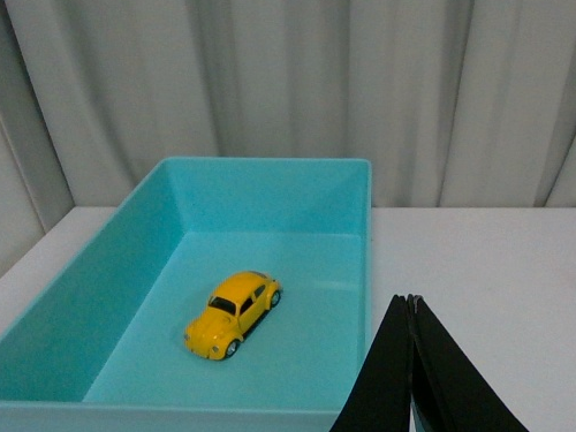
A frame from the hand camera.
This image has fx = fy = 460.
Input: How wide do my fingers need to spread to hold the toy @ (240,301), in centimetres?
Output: 4.7 centimetres.
